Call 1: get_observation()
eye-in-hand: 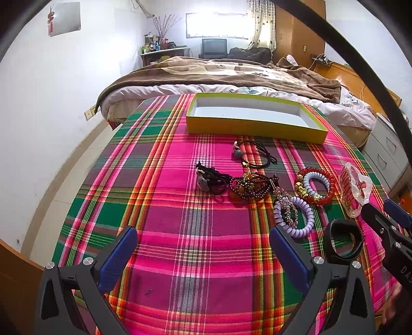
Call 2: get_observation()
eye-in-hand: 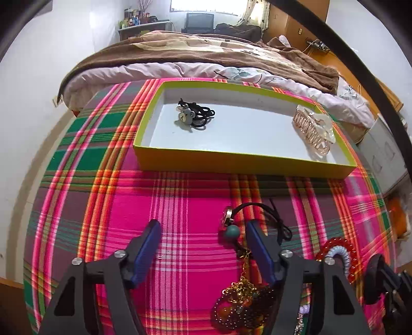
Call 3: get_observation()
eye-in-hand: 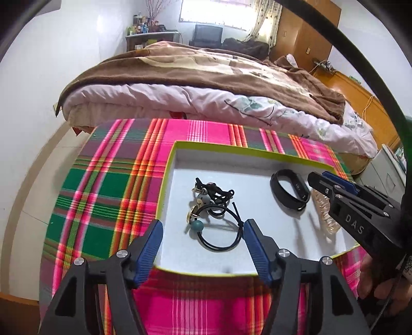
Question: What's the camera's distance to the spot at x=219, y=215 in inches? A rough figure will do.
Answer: 7in

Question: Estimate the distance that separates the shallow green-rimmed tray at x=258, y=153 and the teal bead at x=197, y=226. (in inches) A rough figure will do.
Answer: 5in

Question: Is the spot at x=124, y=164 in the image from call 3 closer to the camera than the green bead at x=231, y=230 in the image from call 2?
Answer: No

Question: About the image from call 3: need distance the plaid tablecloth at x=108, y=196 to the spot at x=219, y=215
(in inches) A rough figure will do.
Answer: 5in

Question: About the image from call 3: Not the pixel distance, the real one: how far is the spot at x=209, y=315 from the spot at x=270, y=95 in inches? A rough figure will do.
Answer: 30in

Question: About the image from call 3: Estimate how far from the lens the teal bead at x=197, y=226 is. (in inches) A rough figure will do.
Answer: 6in

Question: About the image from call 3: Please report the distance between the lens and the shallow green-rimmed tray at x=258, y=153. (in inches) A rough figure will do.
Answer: 8in

